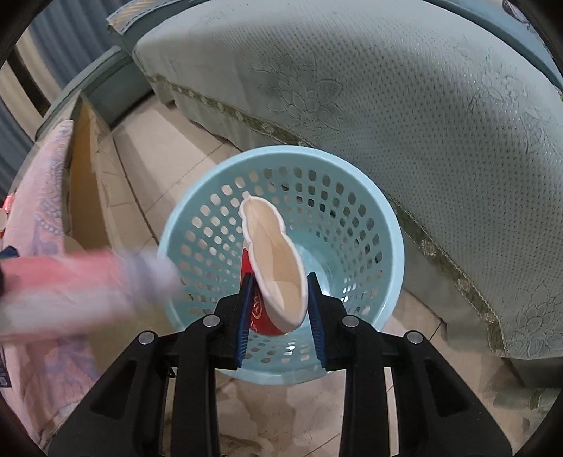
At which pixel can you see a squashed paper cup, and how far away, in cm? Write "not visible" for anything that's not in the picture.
(274, 260), 11.7 cm
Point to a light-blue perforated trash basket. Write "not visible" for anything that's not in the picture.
(387, 218)
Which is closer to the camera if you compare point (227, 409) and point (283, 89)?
point (283, 89)
